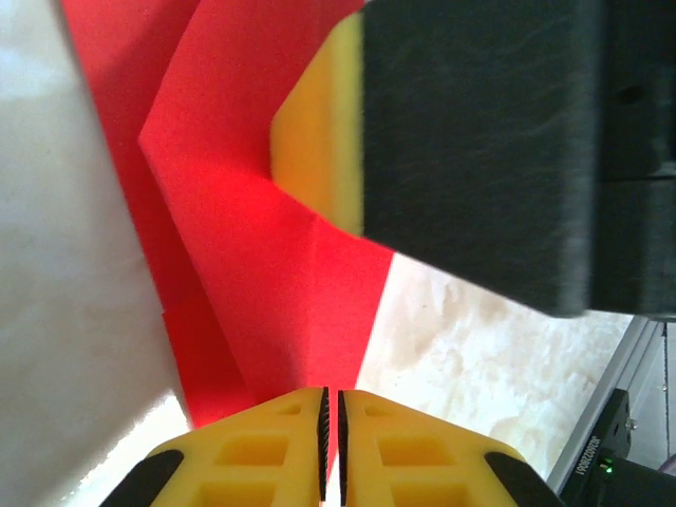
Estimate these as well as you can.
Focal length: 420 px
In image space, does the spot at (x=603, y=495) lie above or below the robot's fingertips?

below

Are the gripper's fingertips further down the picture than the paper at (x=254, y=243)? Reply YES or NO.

YES

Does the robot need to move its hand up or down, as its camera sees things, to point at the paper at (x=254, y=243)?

up

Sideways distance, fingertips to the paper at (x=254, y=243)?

left: 2.2 centimeters

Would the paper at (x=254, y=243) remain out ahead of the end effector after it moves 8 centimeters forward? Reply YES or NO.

NO

